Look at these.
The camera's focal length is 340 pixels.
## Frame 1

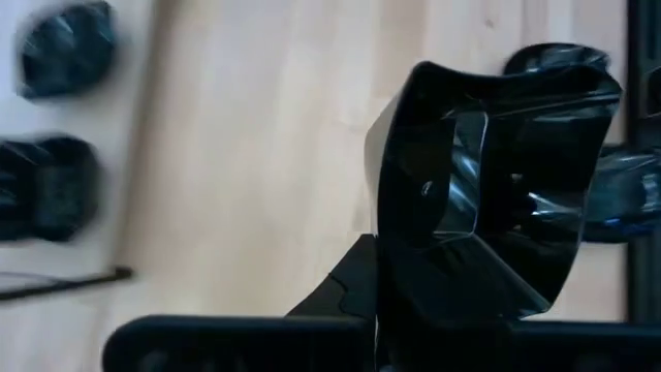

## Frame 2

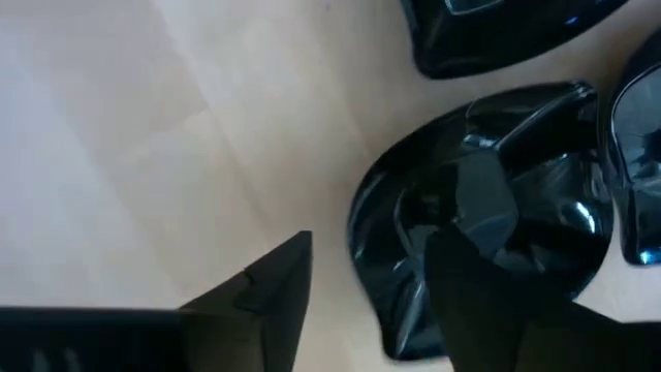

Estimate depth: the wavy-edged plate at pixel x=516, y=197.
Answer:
5.2 inches
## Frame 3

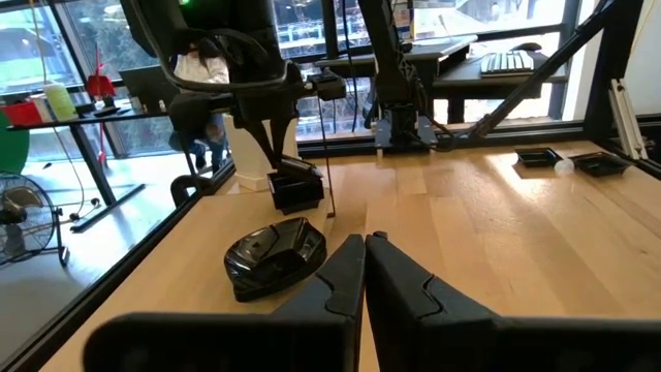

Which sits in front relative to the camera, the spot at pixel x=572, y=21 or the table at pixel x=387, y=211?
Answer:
The table at pixel x=387, y=211
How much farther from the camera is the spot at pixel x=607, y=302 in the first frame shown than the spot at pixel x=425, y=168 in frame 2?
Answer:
6.7 inches
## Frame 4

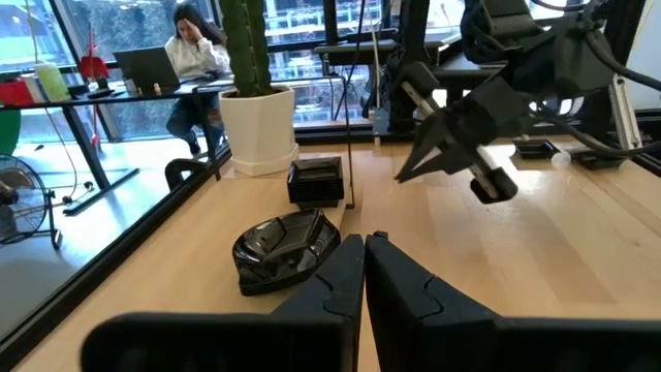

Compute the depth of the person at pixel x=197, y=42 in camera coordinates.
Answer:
94.3 inches
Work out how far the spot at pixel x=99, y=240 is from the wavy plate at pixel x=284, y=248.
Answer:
85.2 inches
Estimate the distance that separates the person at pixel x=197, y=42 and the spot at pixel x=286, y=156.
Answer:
87.5 inches
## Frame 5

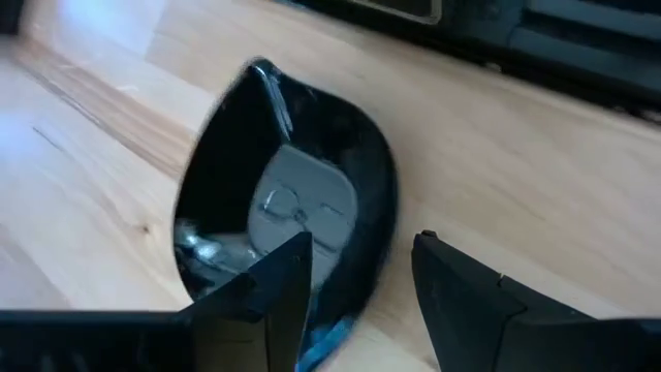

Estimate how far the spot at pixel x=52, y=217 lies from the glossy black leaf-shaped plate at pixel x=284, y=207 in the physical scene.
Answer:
6.1 inches
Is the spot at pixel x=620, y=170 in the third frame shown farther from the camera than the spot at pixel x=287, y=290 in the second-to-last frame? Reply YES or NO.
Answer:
YES
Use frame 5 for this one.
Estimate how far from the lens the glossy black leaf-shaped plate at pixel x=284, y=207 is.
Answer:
4.7 inches
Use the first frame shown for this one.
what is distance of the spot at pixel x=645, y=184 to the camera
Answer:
11.5 inches
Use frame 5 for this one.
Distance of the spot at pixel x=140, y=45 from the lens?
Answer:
6.7 inches
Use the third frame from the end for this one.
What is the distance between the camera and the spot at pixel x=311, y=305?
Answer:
2.4 inches
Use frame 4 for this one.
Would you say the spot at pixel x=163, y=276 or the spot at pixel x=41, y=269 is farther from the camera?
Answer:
The spot at pixel x=41, y=269
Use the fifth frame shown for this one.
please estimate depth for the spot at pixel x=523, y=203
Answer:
3.9 inches
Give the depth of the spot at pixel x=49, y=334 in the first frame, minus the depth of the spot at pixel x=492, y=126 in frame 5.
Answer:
8.8 inches
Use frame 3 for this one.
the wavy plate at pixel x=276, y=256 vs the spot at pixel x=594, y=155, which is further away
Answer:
The spot at pixel x=594, y=155
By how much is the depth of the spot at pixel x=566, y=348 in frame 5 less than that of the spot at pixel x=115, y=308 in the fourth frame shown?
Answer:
11.5 inches
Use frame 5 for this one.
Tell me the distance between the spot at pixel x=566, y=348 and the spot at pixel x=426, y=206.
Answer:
2.6 inches
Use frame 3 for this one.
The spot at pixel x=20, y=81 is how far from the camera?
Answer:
125.3 inches
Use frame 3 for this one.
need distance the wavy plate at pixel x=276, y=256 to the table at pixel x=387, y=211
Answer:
8.5 inches
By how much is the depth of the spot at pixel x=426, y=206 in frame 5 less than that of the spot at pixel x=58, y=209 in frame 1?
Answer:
7.1 inches
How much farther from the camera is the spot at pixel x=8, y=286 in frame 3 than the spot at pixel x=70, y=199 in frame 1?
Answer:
60.9 inches
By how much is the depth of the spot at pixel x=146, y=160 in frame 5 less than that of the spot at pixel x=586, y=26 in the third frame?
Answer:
16.1 inches
